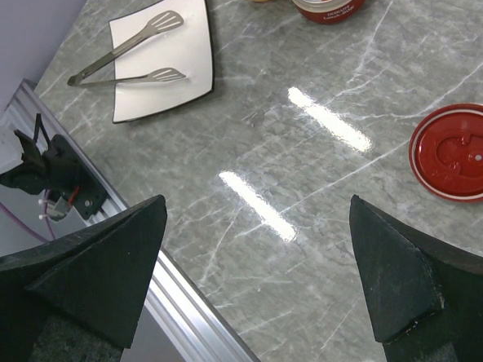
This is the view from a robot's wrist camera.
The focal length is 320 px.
<question>The gripper needs to line up with the red lid located at 465,145; what side-to-side move does that take? I need it in meters. Answer in a sentence.</question>
<answer>Centering the tool tip on the red lid located at 465,145 calls for a sideways translation of 0.243 metres to the right.</answer>
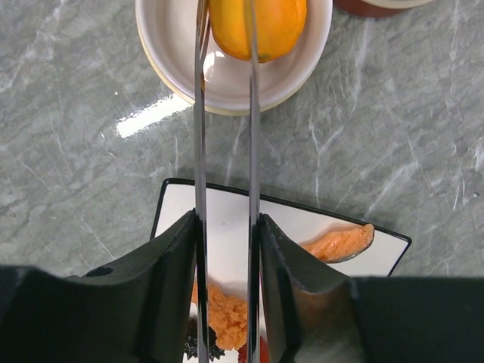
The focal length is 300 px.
<question>The gripper needs to line up with the white plate located at 301,222; what side-to-side move does that take? I need it in meters. Answer in a sentence.</question>
<answer>Centering the tool tip on the white plate located at 301,222 calls for a sideways translation of 0.056 metres to the right.</answer>
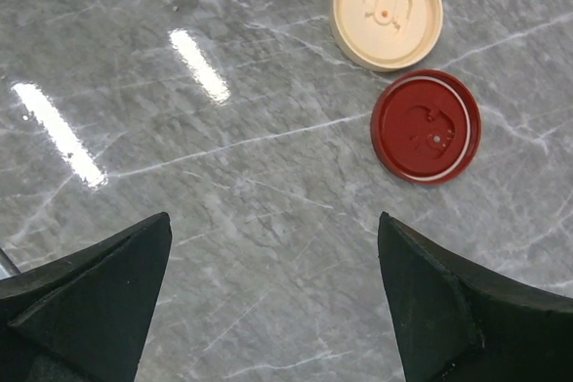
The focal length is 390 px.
<question>The gripper needs to line up with the red lid located at 427,126; what side-to-side move does that take? I need it in meters. Answer in a sentence.</question>
<answer>Centering the tool tip on the red lid located at 427,126 calls for a sideways translation of 0.153 metres to the right.</answer>
